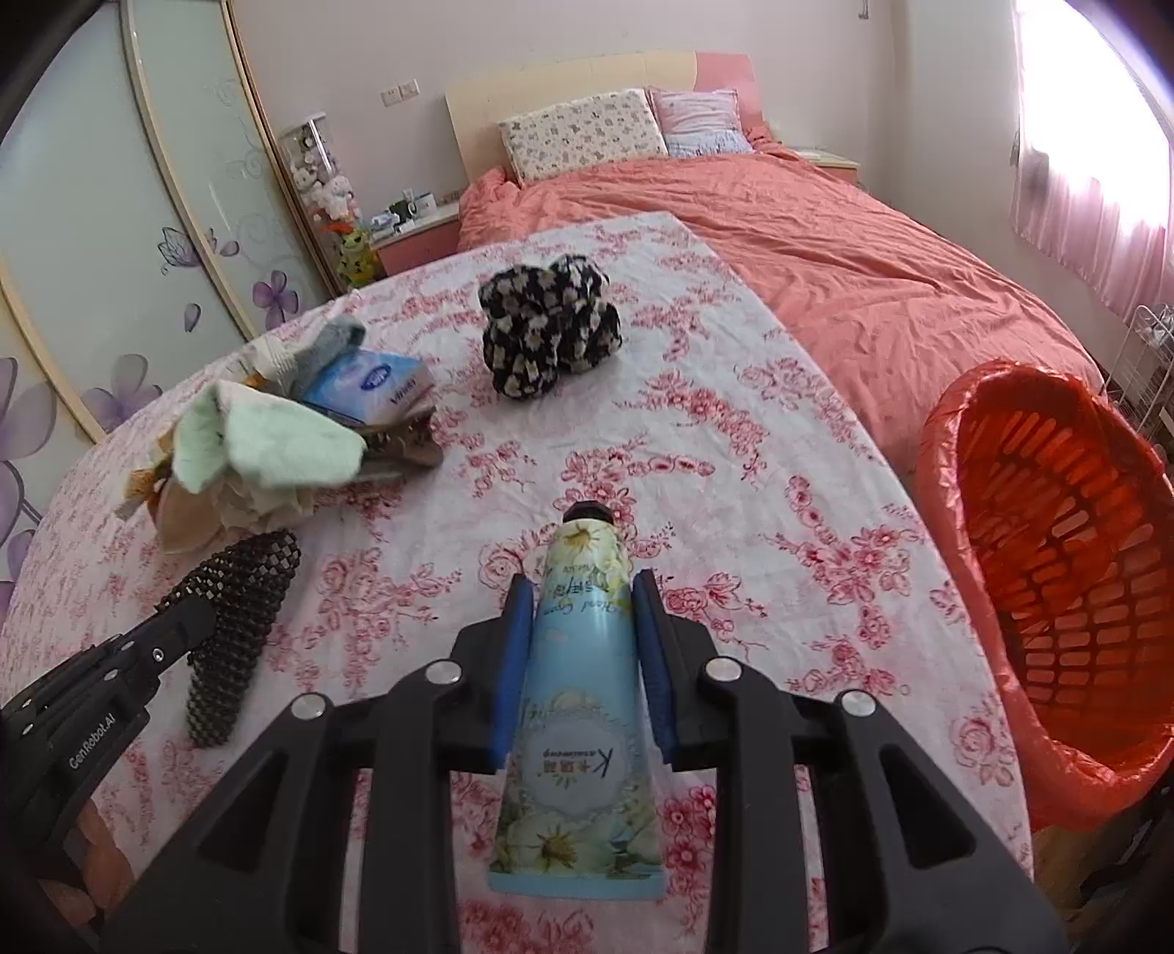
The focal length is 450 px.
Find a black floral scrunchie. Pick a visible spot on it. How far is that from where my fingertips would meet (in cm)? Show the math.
Where the fingertips would meet: pixel (588, 603), depth ≈ 12.9 cm
Black floral scrunchie: pixel (551, 338), depth ≈ 19.8 cm
Ahead = object depth - fingertip depth = 19.8 - 12.9 = 6.9 cm
Right of the fingertips ≈ -1.6 cm
Down from the fingertips ≈ -10.0 cm
Straight-line distance = sqrt(ahead^2 + right^2 + down^2) = sqrt(6.9^2 + (-1.6)^2 + (-10.0)^2) = 12.3 cm
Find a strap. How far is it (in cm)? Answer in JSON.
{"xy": [235, 632], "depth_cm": 14.0}
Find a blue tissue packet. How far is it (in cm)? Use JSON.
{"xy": [375, 386], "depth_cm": 22.5}
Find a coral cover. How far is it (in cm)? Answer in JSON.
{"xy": [844, 243], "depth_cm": 88.2}
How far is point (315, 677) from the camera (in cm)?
14.1
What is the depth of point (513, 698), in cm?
7.8
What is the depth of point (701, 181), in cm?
134.6
